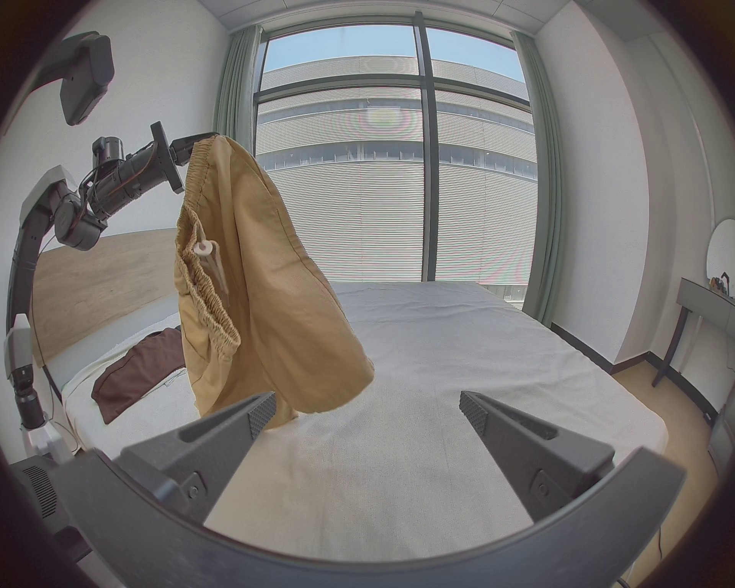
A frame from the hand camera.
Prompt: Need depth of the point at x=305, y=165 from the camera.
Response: 4.3 ft

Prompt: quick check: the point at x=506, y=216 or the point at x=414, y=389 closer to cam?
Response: The point at x=414, y=389

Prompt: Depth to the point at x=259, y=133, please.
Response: 4.0 ft

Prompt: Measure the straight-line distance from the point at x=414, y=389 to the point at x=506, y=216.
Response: 5.1 ft

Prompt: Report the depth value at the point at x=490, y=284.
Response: 4.8 ft

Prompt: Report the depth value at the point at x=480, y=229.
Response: 4.4 ft

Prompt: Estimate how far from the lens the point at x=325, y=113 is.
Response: 3.9 ft

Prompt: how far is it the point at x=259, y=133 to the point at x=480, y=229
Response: 6.4 ft

